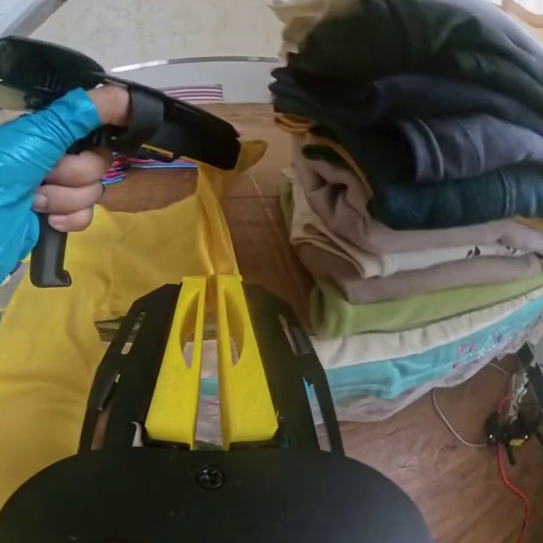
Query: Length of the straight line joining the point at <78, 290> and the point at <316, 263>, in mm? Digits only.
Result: 307
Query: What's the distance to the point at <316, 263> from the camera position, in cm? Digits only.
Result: 32.0
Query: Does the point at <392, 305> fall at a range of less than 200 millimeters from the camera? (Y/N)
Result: N
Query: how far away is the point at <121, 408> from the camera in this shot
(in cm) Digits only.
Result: 5.4
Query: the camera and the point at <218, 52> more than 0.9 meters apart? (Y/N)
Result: Y
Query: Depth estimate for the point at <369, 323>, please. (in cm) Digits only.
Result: 28.3
